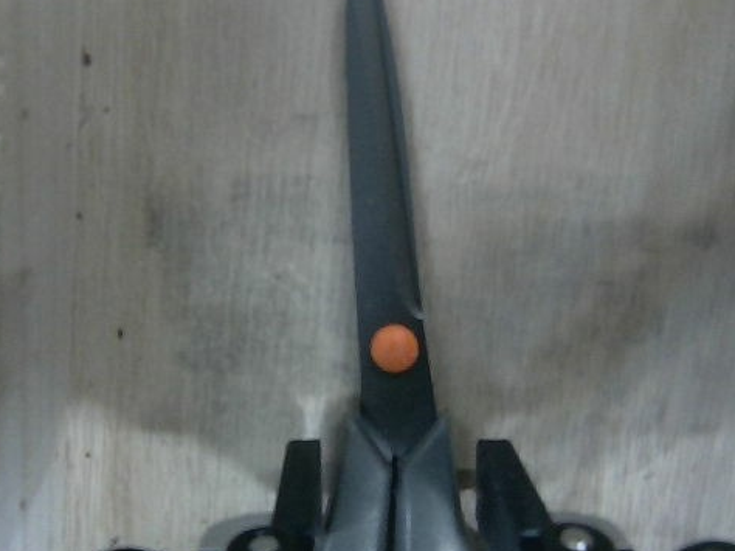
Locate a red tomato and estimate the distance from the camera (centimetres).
I can't see the red tomato here.
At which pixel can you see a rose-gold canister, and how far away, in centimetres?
I don't see a rose-gold canister.
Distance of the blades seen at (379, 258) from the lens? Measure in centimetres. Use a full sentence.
From where the picture was taken, the blades seen at (379, 258) is about 14.3 cm away.
